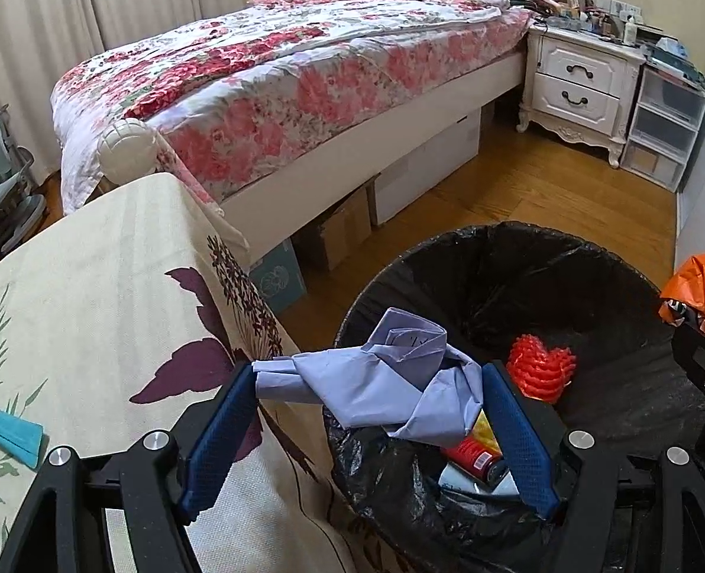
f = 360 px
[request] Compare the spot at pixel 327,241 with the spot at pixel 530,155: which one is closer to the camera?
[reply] The spot at pixel 327,241 is in front.
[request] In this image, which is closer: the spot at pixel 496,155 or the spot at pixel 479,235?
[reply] The spot at pixel 479,235, by the look of it.
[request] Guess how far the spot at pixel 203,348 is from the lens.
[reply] Around 158 mm.
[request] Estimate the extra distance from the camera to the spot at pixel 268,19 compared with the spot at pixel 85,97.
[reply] The spot at pixel 268,19 is farther by 247 mm.
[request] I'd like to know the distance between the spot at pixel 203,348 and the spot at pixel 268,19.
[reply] My estimate is 1269 mm.
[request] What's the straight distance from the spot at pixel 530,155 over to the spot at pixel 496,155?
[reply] Best guess: 166 mm.
